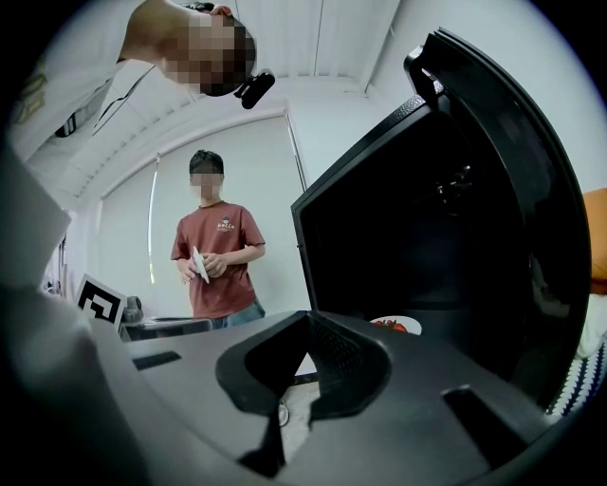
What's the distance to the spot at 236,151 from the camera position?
47.0 in
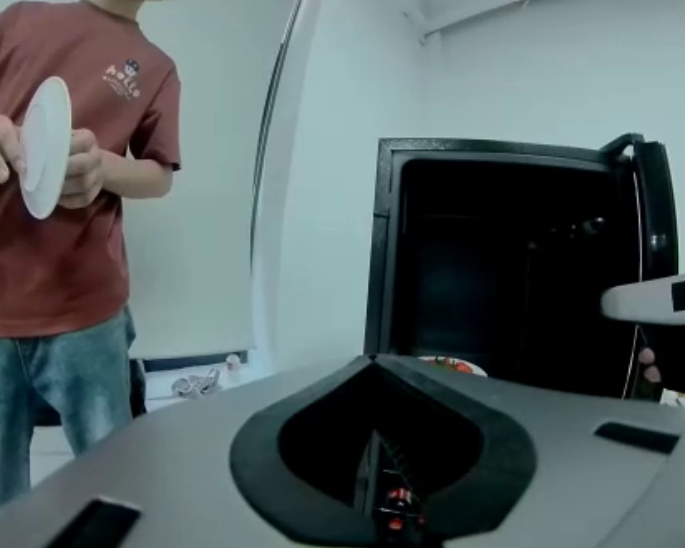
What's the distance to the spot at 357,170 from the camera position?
40.2 in
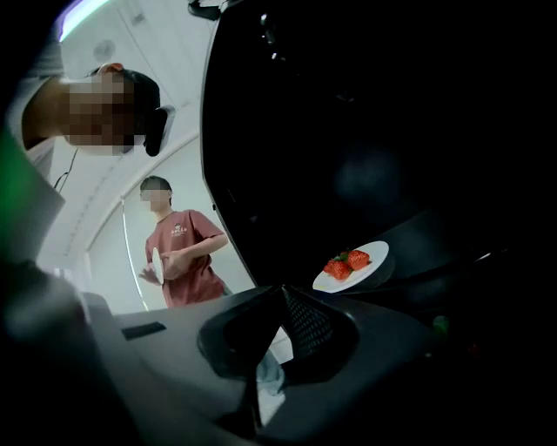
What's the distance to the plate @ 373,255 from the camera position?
7.4 in
